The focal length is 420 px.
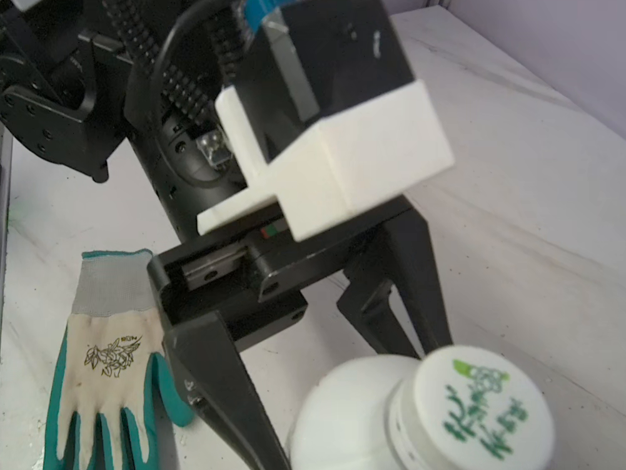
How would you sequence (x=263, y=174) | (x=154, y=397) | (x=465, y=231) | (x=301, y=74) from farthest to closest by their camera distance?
(x=465, y=231), (x=154, y=397), (x=263, y=174), (x=301, y=74)

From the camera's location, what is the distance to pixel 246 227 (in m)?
0.165

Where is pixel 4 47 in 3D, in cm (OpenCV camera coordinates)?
(-15.4, -8.9, 18.7)

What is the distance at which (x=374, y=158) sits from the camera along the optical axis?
0.096 metres

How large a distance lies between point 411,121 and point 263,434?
0.325 feet

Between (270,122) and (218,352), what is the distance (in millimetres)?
73

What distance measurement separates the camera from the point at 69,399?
0.928ft

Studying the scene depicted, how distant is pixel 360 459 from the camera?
127mm

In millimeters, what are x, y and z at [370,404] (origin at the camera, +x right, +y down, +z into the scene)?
(17, 50, 137)

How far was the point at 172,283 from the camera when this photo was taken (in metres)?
0.150

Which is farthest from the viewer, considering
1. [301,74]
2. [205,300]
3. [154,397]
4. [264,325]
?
[154,397]

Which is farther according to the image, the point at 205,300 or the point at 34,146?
the point at 34,146

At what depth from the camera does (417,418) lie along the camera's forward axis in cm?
10.1

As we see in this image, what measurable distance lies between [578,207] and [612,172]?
2.91 inches

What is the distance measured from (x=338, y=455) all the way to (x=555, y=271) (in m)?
0.383

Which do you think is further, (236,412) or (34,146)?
(34,146)

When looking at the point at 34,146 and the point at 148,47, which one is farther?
the point at 34,146

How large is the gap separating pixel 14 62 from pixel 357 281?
19.5cm

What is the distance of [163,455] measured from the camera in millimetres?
289

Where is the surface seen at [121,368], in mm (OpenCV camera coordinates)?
(-153, 99, 306)

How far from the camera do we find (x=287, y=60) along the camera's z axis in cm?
9.3

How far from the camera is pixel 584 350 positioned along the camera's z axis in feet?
1.316

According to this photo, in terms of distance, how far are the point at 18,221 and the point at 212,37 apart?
40.7cm
